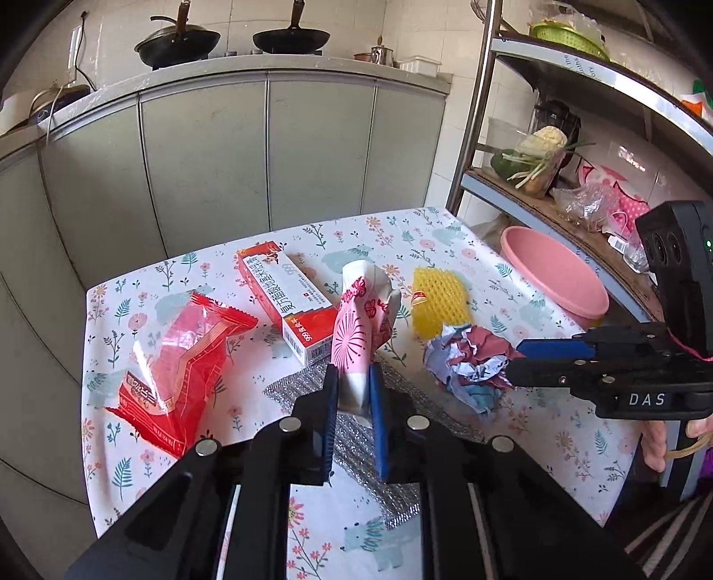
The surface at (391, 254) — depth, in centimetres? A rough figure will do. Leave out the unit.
32

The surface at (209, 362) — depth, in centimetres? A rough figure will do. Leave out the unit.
17

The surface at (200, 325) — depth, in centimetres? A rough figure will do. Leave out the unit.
17

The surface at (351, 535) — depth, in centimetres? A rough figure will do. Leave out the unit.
12

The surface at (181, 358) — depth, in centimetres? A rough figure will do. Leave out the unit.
15

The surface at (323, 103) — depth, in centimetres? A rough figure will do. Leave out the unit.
73

